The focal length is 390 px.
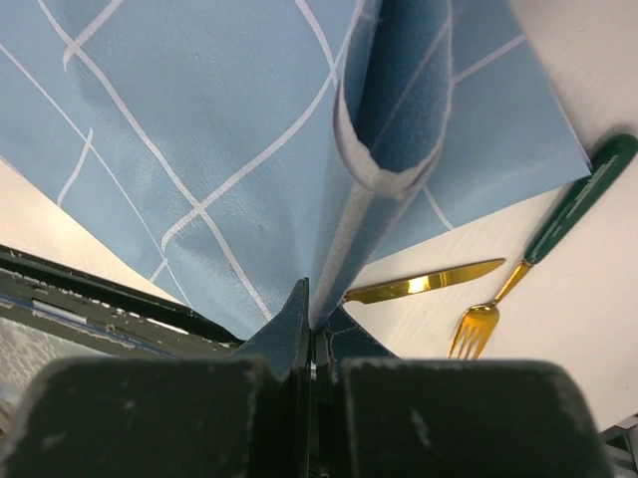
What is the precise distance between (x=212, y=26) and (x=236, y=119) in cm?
4.7

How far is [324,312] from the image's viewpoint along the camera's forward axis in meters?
0.105

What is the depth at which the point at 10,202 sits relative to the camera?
33.7cm

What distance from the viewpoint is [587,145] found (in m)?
0.183

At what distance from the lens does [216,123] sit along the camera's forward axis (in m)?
0.220

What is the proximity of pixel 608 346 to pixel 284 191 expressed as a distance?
0.802 feet

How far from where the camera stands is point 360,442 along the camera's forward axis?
0.031 metres

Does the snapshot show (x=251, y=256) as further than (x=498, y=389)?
Yes

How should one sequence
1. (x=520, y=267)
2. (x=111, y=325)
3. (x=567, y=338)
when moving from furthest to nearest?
(x=111, y=325) → (x=567, y=338) → (x=520, y=267)

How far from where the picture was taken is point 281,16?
180mm

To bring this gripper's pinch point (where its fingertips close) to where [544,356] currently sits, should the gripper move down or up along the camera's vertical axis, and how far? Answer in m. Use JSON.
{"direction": "down", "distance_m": 0.070}

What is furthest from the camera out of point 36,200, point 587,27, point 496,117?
point 36,200

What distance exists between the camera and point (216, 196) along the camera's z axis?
0.794ft

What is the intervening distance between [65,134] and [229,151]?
13.1 cm

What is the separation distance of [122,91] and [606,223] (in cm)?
28.1

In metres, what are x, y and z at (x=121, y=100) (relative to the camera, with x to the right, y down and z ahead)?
(-0.117, -0.083, 0.228)

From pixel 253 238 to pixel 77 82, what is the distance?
14.0 cm

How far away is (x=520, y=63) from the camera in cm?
16.7

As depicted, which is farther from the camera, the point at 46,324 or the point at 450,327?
the point at 46,324

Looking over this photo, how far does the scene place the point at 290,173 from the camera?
22.3 cm

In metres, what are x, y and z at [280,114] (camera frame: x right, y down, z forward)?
(-0.021, -0.068, 0.208)

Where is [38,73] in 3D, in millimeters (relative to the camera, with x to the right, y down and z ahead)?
(-173, -103, 238)

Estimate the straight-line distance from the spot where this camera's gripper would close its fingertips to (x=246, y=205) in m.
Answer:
0.107

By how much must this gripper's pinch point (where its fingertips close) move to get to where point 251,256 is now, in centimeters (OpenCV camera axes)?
(-4.2, -0.6, 10.6)

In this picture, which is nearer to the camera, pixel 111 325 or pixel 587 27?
pixel 587 27

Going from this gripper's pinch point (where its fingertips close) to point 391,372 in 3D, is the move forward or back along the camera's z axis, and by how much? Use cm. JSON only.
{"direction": "back", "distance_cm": 11.6}

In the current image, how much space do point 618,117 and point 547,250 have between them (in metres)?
0.081
